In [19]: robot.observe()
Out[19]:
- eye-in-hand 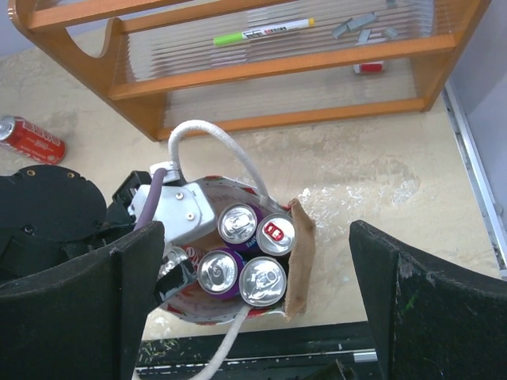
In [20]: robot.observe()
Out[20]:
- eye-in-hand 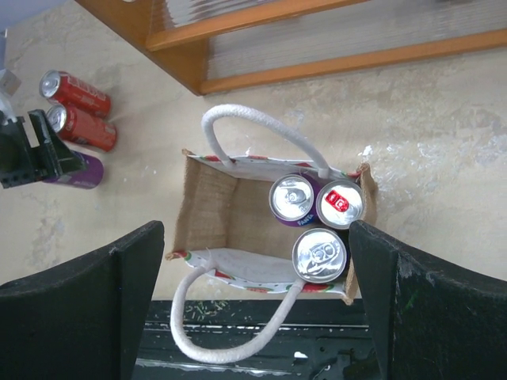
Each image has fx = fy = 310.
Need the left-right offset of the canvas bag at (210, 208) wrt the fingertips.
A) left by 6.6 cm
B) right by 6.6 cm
A) left by 6.6 cm
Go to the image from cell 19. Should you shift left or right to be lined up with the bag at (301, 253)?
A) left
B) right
B) right
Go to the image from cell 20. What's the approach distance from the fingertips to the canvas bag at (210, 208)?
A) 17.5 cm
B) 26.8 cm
A) 17.5 cm
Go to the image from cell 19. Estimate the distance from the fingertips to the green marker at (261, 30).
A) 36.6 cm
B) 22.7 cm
A) 36.6 cm
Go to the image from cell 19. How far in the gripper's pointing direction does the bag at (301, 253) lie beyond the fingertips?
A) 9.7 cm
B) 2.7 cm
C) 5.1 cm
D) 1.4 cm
A) 9.7 cm
